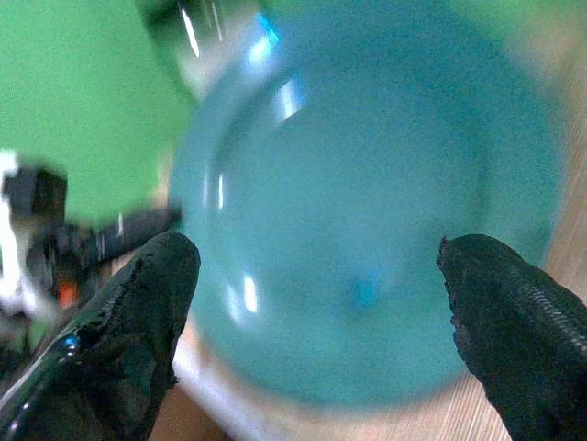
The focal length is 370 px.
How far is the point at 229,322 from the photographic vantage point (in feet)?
0.753

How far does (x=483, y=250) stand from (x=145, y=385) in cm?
7.7

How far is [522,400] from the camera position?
70 mm

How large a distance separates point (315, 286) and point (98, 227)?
0.150m

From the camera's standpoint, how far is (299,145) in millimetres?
239

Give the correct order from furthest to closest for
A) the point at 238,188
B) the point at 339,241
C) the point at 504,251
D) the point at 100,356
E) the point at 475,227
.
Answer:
the point at 238,188, the point at 339,241, the point at 475,227, the point at 504,251, the point at 100,356

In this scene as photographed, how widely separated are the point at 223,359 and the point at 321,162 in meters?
0.134

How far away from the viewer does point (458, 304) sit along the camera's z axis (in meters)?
0.091

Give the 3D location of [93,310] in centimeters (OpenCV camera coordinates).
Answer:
(-3.6, 1.7, 6.6)

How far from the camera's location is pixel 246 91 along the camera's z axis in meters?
0.254

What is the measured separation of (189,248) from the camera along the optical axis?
0.094 metres

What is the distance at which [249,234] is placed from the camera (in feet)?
0.812

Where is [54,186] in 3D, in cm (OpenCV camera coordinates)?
(-16.4, -2.1, 25.3)

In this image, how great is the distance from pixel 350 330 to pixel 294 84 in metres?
0.157

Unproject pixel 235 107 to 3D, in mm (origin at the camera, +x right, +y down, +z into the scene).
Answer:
(-41, -75, 257)

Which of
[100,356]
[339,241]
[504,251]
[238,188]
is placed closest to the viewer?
[100,356]

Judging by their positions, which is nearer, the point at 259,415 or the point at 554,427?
the point at 554,427

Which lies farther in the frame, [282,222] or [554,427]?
[282,222]

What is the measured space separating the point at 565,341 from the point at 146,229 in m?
0.225

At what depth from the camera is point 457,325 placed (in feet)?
0.303

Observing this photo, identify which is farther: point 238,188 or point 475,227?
point 238,188

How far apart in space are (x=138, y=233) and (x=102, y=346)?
0.618 feet

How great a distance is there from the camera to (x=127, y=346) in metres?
0.067
